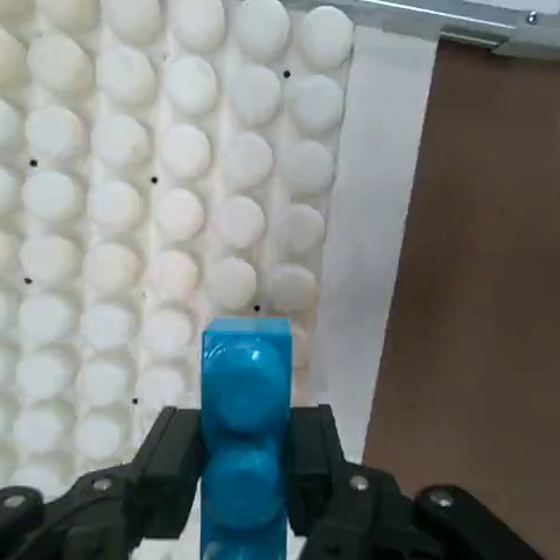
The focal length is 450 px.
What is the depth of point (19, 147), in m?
0.223
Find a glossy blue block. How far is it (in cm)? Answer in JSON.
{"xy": [246, 352], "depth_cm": 12.4}
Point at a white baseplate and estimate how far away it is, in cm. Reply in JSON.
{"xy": [117, 163], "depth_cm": 22.1}
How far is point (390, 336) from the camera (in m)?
0.273
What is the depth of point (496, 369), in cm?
28.5
